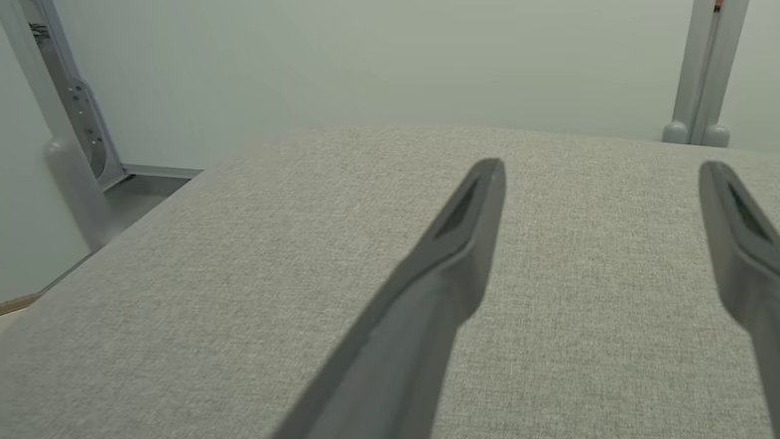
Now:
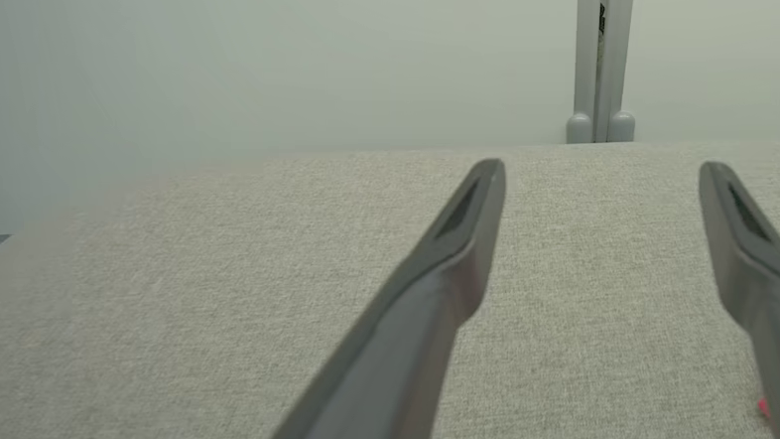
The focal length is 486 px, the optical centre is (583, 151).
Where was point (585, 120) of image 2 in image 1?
[681, 128]
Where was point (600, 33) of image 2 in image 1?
[709, 46]
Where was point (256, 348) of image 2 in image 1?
hidden
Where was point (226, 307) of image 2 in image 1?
[413, 233]
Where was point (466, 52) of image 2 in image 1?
[582, 53]
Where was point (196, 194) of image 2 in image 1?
[374, 145]
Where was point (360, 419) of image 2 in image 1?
on the gripper
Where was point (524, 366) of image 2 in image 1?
[658, 312]
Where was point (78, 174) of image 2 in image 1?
[239, 125]
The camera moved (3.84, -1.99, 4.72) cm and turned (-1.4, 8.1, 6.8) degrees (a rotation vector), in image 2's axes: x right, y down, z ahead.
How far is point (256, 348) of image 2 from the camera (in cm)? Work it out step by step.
In image 1: hidden, so can't triangulate
Estimated depth ~ 21.7 cm
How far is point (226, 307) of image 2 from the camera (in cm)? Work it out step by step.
In image 1: (413, 233)
Lens distortion: too large to triangulate
Estimated depth ~ 23.6 cm
